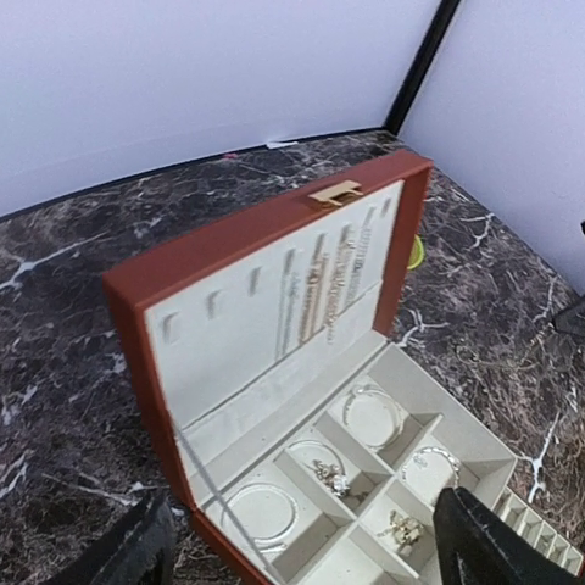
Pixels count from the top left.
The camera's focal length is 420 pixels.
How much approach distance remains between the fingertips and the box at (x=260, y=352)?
5.9 inches
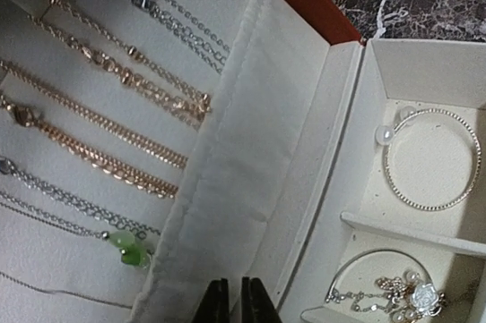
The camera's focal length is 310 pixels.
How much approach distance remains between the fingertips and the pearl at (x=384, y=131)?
3.4 inches
